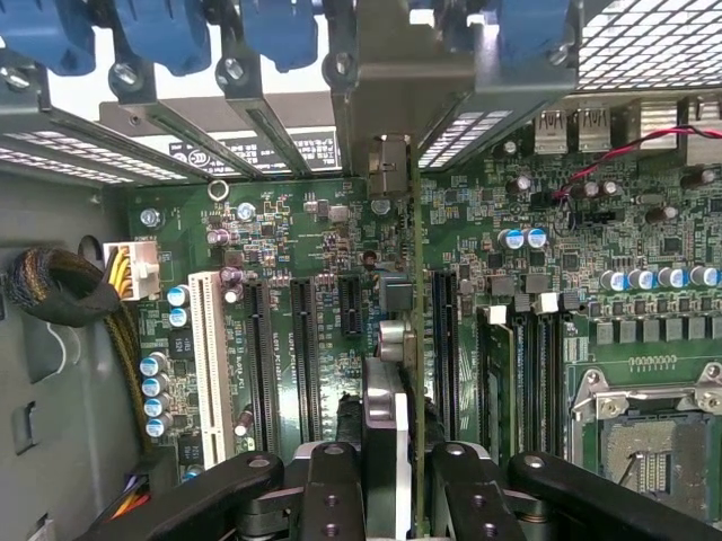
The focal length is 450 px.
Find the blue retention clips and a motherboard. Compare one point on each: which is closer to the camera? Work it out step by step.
Blue retention clips: pixel (276, 27), depth ≈ 7.3 cm
Motherboard: pixel (306, 225), depth ≈ 19.3 cm
Depths: 7.3 < 19.3
Closer to the camera: blue retention clips
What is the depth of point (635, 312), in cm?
19.8
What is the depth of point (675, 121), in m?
0.164
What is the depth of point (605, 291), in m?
0.198
